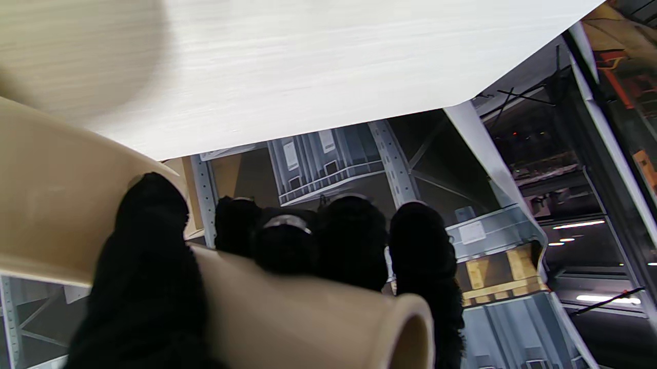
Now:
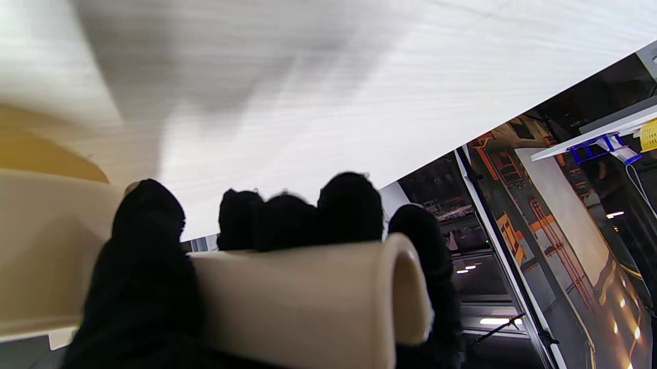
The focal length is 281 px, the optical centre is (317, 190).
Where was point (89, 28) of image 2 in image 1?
out of view
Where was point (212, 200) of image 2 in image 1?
[303, 25]
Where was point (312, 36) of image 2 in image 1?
out of view
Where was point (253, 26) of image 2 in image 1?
out of view
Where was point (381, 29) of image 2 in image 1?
out of view
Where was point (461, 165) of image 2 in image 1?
[581, 89]
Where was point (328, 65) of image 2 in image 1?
out of view
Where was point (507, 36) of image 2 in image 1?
out of view
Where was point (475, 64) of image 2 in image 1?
out of view
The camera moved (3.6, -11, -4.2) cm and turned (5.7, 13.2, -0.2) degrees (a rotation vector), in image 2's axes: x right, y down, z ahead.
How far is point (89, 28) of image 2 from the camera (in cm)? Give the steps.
Same point in image 1: out of view, so can't triangulate
Estimated depth ≈ 7.7 cm
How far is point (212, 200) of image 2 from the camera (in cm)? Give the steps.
Same point in image 1: (303, 25)
Lens distortion: small
Corrected for the turn = (303, 25) rotated by (-5.7, -13.2, 0.2) degrees = (239, 55)
Parallax in y = 55 - 200 = -145 px
Pixels from centre = 55 - 190 = -135 px
Depth = (focal length * move down - pixels from centre * move ahead) / parallax = (281 * (-11) - (-135) * (-4.2)) / (-145) = (-3091 - 567) / (-145) = -3658 / (-145) = 25.2 cm
